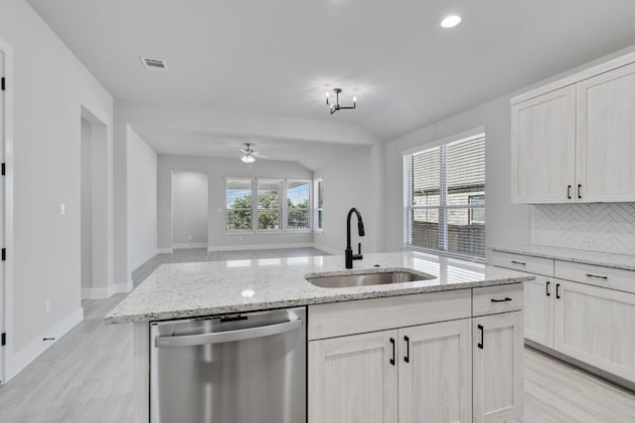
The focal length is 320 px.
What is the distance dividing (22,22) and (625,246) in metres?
5.15

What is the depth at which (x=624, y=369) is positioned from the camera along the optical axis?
6.93ft

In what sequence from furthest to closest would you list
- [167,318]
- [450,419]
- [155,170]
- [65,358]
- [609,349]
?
[155,170]
[65,358]
[609,349]
[450,419]
[167,318]

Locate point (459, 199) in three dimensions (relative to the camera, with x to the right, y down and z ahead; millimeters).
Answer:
(2000, -172, 4507)

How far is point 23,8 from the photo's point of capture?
99.3 inches

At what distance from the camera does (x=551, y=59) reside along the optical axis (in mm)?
3027

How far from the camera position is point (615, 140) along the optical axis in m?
2.32

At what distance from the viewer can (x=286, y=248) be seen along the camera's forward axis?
9.69 meters

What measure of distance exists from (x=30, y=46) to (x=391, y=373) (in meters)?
3.61

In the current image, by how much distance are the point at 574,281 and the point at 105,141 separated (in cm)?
552

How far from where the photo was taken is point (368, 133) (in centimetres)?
616

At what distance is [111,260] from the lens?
15.0 feet

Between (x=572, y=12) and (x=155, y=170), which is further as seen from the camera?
(x=155, y=170)

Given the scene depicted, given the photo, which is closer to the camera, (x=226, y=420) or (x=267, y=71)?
(x=226, y=420)

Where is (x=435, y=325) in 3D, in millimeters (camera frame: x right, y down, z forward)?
(565, 546, 1535)

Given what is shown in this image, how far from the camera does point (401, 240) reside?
5.79 metres

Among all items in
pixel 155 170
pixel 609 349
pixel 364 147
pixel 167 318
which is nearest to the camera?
pixel 167 318

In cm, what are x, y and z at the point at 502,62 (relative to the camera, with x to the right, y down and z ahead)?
(190, -153, 329)

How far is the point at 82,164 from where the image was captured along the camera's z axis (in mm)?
4498

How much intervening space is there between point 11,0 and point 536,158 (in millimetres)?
4401

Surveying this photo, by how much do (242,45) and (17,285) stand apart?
9.26ft

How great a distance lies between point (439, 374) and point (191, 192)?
9781mm

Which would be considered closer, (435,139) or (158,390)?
(158,390)
